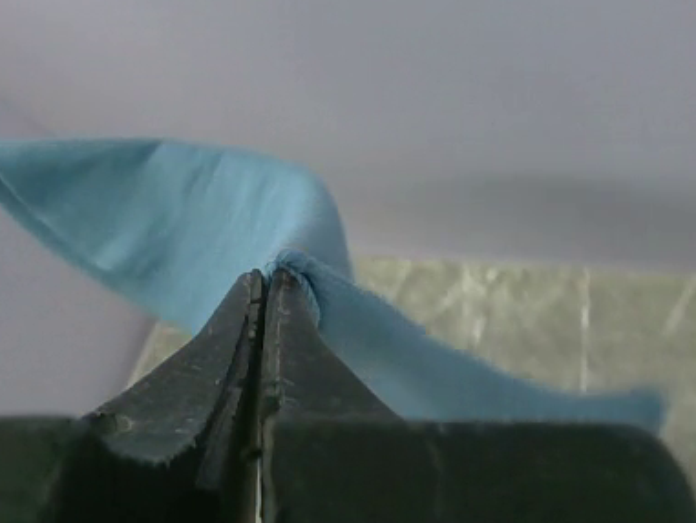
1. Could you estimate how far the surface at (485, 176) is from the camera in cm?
61.1
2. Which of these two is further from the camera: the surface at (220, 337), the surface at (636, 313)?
surface at (636, 313)
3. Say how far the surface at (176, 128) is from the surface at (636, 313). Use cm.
46.9
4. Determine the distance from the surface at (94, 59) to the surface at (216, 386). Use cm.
63.1
